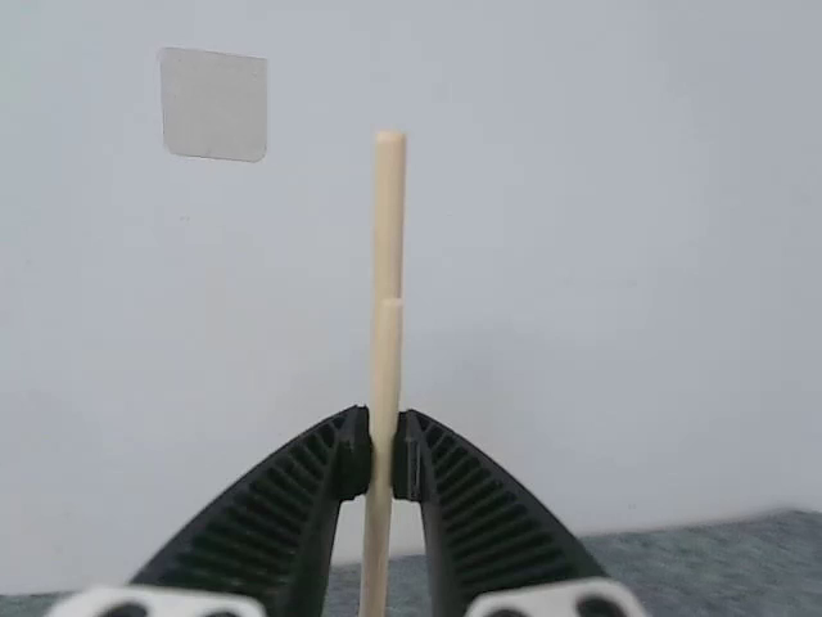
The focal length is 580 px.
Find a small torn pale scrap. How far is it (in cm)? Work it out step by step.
Location: (215, 99)
Opposite edges: (162, 104), (266, 104)
Size in pixels = 266 - 162 = 104 px
Actual size ≈ 5.6 cm
Depth = focal length · actual size / size in pixels = 580 · 5.6 / 104 = 31.2 cm
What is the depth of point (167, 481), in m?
0.43
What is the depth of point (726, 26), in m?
0.36
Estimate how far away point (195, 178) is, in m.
0.33
